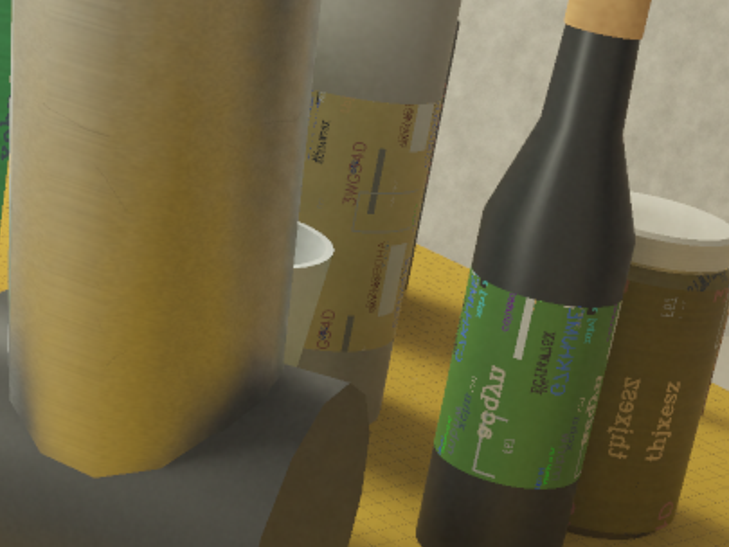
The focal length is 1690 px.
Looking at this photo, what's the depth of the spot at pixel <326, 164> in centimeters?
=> About 73.2cm.
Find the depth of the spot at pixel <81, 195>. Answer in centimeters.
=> About 32.0cm.
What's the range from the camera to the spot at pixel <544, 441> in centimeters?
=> About 64.3cm.
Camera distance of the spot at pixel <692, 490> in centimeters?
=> About 78.5cm.
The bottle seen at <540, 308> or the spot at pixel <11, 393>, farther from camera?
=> The bottle seen at <540, 308>.
